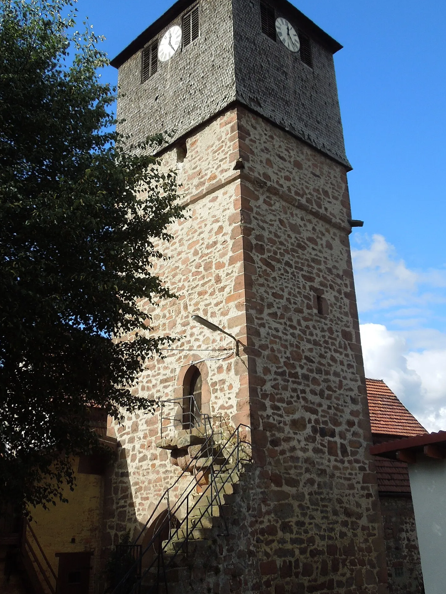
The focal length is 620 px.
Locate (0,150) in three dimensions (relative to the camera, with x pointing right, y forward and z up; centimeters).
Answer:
(-293, 805, 194)

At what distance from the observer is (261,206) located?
12.1m

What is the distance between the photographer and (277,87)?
13684mm

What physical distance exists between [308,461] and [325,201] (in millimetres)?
5822

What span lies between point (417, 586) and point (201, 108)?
11512 millimetres

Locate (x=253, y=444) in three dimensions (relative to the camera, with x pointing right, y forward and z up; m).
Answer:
(0.48, 9.94, -2.33)

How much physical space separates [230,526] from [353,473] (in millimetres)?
3343

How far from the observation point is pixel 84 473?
12985mm

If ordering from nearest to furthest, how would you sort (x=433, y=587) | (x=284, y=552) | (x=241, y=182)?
1. (x=433, y=587)
2. (x=284, y=552)
3. (x=241, y=182)

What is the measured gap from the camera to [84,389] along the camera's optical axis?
332 inches

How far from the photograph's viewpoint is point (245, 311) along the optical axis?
10.8 meters

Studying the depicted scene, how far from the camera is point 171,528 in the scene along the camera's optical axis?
10.9 metres

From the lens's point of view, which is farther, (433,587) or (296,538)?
(296,538)

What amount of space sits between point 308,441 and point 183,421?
238 cm

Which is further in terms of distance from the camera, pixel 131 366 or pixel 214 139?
pixel 214 139

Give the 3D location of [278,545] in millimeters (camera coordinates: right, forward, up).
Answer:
(863, 9810, -3841)

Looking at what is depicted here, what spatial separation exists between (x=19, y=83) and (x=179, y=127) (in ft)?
18.9

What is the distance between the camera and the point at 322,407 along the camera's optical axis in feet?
37.8

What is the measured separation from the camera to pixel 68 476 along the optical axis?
28.5 ft

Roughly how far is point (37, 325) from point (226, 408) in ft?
14.2

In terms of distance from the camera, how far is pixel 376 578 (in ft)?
37.1

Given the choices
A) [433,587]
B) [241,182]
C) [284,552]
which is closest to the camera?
[433,587]

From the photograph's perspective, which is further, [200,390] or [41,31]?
[200,390]
